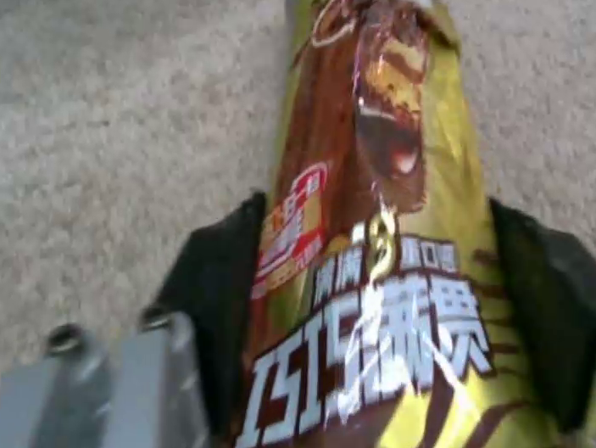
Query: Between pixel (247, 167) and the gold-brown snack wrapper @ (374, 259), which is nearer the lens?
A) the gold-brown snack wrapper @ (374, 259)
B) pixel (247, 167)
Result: A)
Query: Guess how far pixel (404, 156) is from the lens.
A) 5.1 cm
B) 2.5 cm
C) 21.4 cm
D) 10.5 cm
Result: D)
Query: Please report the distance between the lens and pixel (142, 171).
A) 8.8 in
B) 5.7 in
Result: B)
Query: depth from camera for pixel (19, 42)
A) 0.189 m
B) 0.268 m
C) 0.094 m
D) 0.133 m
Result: A)
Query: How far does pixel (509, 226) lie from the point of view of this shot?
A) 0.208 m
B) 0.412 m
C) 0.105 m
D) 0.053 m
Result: C)
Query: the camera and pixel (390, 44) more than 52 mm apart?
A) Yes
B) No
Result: A)
